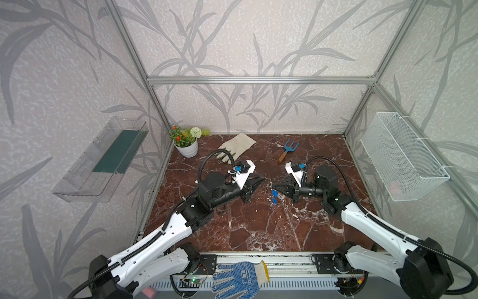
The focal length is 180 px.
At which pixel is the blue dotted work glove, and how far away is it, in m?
(249, 273), 0.725 m
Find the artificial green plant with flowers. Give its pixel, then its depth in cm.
(184, 136), 99.7 cm
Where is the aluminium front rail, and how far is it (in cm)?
(288, 273), 74.1 cm
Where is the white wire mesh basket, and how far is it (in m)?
(409, 169), 0.640 m
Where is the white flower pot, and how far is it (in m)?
(190, 151), 1.059 m
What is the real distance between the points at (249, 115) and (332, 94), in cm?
51.4
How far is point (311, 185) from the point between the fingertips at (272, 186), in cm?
14.4
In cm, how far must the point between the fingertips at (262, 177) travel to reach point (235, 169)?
15.1
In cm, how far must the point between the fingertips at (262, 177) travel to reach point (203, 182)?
23.0
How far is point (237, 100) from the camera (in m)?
1.098
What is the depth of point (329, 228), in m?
0.849
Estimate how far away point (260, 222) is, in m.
0.866
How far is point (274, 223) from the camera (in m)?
0.863
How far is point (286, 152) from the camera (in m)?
1.130
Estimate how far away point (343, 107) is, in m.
1.143
